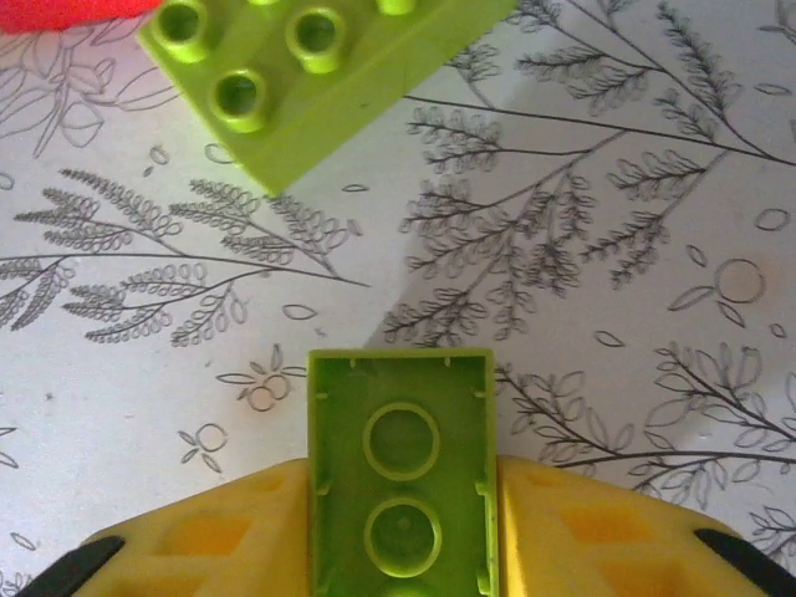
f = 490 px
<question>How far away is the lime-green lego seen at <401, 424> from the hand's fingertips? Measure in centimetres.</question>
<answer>1.6 cm</answer>
